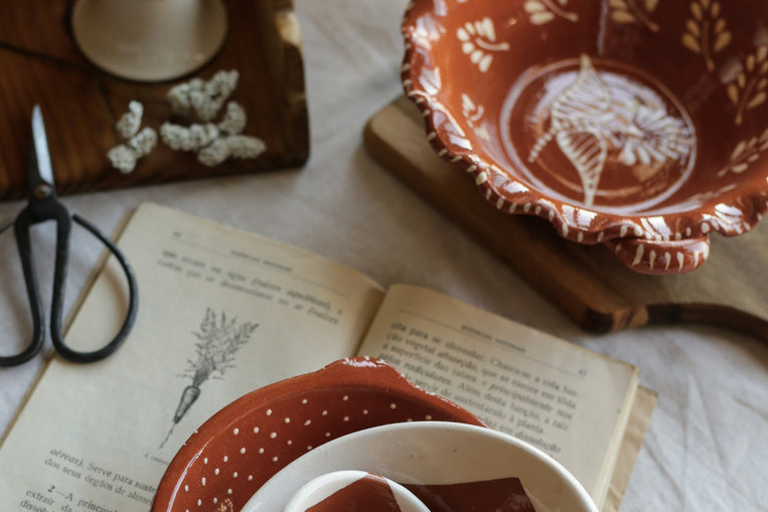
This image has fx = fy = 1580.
Can you estimate how far the black handled scissors @ (21, 227) is from the open book @ (250, 344)? (Unit: centimetres) -> 10.3 cm
Depth of the open book from the viewer? (Unit: centimetres) -> 62.9 cm
Work out how far the black handled scissors is from the camera's viewpoint. (Unit: centimetres) -> 63.3 cm
Need depth of the spot at pixel (731, 465) from the camera. (Unit: centimetres) -> 61.6 cm
the depth at the spot at pixel (734, 353)? (Unit: centimetres) -> 64.3 cm
Find the distance between the spot at pixel (243, 172) and the camera. (Unit: centimetres) -> 67.4 cm
What is the true 3D distance from the spot at pixel (734, 353) to the spot at pixel (243, 172)? (Unit: centimetres) -> 21.8 cm
